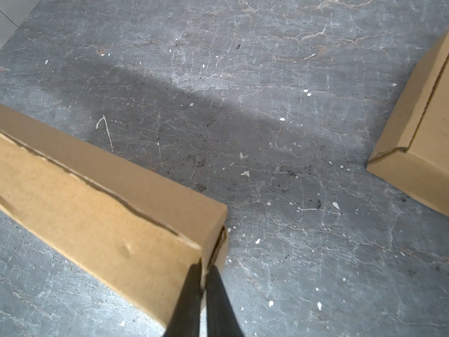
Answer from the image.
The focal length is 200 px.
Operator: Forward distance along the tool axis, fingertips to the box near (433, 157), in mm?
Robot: The box near (433, 157): 103 millimeters.
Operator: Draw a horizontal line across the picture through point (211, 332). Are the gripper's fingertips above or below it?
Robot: In the picture, the gripper's fingertips are above point (211, 332).
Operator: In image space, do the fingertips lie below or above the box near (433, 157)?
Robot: In the image, the fingertips are below the box near (433, 157).
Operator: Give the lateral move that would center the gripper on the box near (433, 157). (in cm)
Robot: For the box near (433, 157): 21.9 centimeters to the right.
